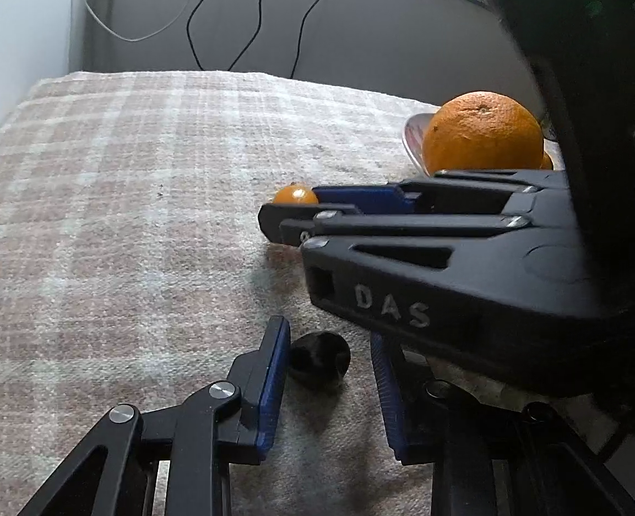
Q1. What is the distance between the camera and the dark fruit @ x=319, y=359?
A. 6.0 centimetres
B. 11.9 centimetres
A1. B.

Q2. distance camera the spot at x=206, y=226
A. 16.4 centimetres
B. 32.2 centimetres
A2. A.

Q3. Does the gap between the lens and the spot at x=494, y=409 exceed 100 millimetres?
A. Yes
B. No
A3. B.

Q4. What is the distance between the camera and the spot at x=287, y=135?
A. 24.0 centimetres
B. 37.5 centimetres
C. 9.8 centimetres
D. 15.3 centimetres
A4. A.

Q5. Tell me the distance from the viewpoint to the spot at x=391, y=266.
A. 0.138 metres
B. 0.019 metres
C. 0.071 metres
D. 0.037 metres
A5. C.

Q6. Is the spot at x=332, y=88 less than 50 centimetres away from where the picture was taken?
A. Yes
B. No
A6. A.

